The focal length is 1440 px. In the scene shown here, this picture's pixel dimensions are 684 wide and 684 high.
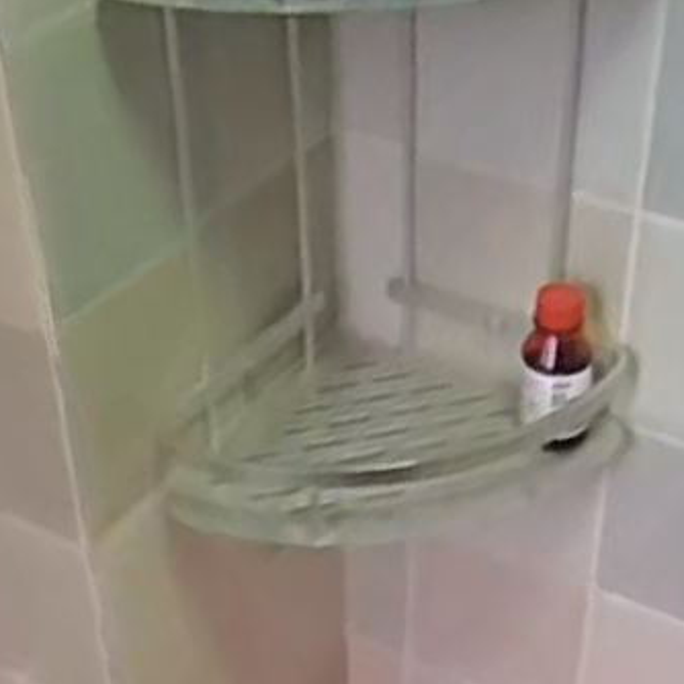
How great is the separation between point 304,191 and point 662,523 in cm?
31.9

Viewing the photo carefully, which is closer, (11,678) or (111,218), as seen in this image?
(111,218)

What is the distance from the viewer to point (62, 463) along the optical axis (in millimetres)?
794

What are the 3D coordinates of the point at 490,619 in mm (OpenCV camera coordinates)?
(113, 211, 1083)

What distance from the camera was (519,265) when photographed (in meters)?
0.889

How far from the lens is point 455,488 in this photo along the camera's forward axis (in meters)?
0.846

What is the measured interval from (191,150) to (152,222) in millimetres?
44

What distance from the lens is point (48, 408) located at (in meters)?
0.777

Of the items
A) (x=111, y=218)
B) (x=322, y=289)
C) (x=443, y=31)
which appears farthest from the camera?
(x=322, y=289)

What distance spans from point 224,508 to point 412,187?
23.1cm

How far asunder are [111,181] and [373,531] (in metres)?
0.251

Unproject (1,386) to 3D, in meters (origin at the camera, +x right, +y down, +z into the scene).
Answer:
(-0.184, 0.024, 0.791)

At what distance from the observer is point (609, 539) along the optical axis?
0.968 metres

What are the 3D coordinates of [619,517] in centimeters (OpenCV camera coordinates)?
(18.5, 11.7, 95.1)

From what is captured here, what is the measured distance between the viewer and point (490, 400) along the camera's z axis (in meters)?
0.936

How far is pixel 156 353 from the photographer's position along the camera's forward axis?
0.805 metres

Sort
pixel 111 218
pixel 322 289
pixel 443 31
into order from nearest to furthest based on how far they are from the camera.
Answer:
pixel 111 218, pixel 443 31, pixel 322 289

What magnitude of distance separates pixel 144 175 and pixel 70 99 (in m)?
0.069

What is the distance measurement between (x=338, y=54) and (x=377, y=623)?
1.536ft

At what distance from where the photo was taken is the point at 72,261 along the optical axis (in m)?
0.736

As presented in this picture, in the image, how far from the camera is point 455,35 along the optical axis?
0.836 metres

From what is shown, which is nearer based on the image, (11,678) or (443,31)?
(443,31)

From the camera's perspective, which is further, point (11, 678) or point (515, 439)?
point (11, 678)
